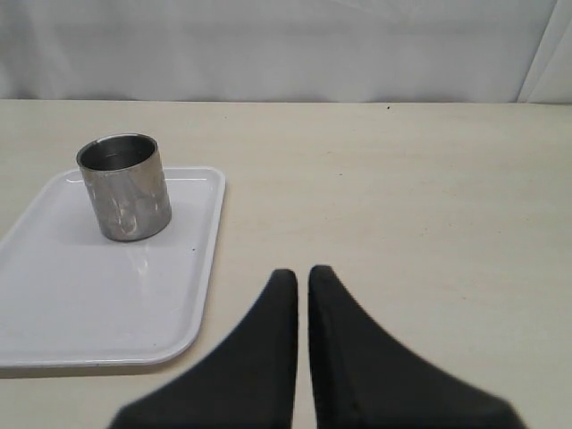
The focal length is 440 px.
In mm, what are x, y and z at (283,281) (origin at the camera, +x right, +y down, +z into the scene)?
(0, 22, 113)

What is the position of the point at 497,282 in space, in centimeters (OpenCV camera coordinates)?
(18.8, 7.7, 39.5)

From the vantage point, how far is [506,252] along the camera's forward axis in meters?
0.43

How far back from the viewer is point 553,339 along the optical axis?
0.34 metres

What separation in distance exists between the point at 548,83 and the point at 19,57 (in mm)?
846

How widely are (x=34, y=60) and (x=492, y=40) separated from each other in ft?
2.37

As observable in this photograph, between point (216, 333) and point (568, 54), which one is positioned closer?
point (216, 333)

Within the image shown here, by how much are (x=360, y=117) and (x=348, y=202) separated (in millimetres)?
236

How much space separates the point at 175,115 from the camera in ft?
2.30

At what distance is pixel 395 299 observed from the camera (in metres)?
0.38

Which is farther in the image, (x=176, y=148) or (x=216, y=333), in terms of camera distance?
(x=176, y=148)

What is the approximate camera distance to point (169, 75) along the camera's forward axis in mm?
736

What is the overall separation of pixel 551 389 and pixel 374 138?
389mm

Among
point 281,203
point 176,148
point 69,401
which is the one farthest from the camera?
point 176,148

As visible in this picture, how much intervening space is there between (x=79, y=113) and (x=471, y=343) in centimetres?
63.6

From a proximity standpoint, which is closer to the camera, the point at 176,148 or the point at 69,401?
the point at 69,401

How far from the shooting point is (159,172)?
43.5 centimetres

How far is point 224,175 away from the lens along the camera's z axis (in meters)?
0.53

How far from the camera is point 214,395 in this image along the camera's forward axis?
0.06 m

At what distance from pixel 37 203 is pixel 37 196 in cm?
1.4

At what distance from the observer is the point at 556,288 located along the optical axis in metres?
0.39

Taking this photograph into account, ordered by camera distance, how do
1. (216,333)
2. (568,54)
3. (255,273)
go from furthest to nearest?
(568,54) → (255,273) → (216,333)

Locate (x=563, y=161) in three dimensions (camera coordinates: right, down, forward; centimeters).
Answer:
(35.9, -4.5, 57.3)
